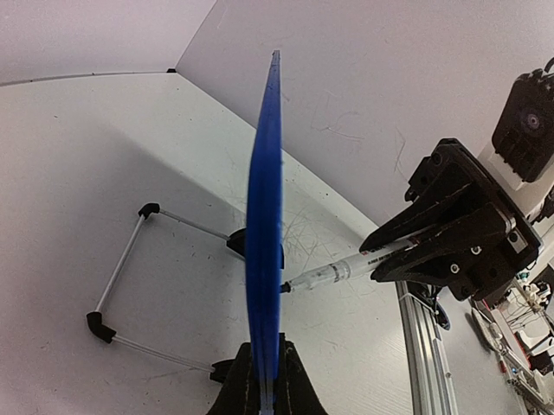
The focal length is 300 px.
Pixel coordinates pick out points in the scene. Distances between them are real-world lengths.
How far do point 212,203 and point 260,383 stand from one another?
12.87 inches

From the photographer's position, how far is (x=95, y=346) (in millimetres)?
165

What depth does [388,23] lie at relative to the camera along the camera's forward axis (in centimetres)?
59.2

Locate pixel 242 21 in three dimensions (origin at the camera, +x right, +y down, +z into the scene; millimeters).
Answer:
(-70, -473, 671)

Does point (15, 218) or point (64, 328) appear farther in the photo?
point (15, 218)

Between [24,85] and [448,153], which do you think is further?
[24,85]

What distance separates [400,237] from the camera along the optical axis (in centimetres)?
14.6

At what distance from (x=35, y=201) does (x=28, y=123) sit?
13.5 centimetres

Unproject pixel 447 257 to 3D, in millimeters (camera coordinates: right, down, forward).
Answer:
(109, 34, 157)

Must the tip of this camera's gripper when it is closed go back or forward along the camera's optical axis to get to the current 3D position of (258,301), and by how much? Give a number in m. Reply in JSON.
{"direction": "back", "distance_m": 0.037}

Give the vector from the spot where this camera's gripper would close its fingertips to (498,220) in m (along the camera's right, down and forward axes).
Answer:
(0.126, -0.041, 0.035)

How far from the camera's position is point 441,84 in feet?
2.017

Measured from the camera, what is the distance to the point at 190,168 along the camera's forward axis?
416 millimetres

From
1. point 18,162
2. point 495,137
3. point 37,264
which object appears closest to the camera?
point 495,137

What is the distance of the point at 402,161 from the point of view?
2.327ft

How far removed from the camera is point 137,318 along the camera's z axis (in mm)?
203

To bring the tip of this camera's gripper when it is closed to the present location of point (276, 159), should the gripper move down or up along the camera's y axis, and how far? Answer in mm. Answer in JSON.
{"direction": "up", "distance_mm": 60}

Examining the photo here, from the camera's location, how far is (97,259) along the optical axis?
21.8 cm

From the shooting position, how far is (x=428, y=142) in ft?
2.217

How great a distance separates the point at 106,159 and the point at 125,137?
0.225 feet

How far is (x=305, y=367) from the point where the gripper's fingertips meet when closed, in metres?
0.208

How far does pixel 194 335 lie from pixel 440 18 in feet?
2.676

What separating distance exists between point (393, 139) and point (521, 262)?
0.621 m

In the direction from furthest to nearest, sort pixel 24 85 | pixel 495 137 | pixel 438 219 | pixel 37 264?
pixel 24 85, pixel 37 264, pixel 438 219, pixel 495 137

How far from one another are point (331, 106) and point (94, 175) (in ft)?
1.930

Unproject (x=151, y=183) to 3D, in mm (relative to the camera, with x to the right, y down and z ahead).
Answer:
(-142, -22, 337)

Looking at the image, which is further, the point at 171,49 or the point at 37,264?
the point at 171,49
